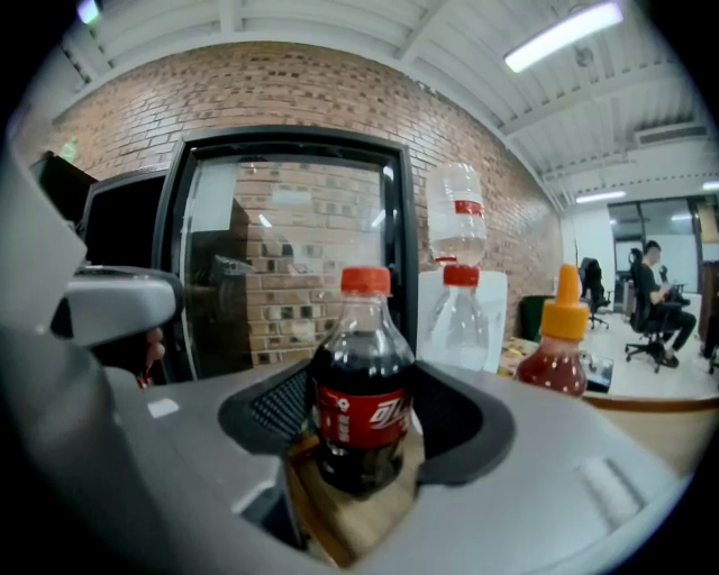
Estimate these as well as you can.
From where the picture was taken, the red cap @ [461, 275] is about 4.8 inches away.
By my estimate, the dark cola bottle @ [362, 392] is 2.7 inches from the camera.
The point at [394, 271] sits 9.3 inches from the camera.
The camera is separated from the point at [385, 221] by 9.7 inches.
